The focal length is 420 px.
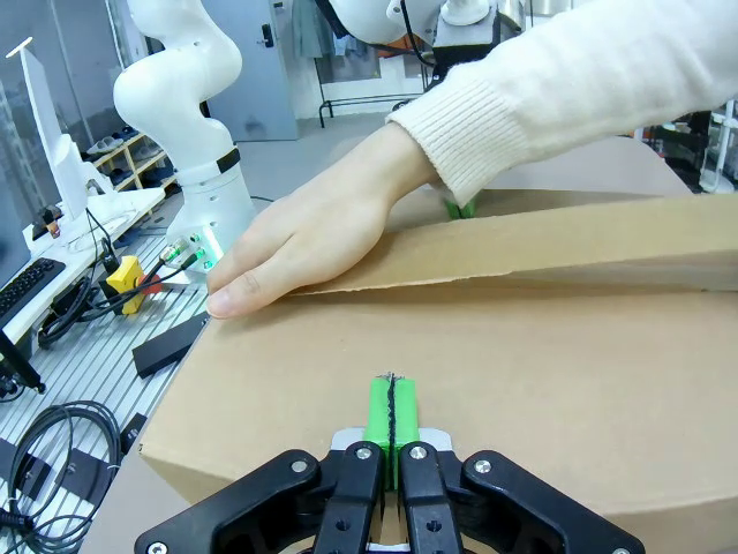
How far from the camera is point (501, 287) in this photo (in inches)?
8.44

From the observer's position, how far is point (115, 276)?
631mm

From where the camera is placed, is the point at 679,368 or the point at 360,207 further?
the point at 360,207

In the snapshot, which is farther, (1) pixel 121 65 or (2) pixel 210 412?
(1) pixel 121 65

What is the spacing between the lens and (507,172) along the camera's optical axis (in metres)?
0.57

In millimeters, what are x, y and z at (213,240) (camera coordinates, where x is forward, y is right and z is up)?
(683, -269, 80)

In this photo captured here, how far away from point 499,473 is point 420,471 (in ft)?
0.07

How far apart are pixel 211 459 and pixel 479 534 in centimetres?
11.3

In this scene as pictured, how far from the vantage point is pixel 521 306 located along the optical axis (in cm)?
19.8

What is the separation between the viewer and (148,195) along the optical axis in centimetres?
94.4

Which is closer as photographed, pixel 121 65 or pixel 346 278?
pixel 346 278

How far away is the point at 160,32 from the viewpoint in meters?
0.50

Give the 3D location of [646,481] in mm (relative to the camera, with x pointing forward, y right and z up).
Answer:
(116, 100, -70)

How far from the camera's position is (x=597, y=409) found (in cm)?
14.5

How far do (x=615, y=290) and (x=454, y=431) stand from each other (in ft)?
0.39

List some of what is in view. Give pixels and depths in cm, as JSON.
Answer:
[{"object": "white robot pedestal", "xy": [202, 173], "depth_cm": 61.9}]

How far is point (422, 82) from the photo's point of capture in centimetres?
356.9

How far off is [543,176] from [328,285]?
451 millimetres
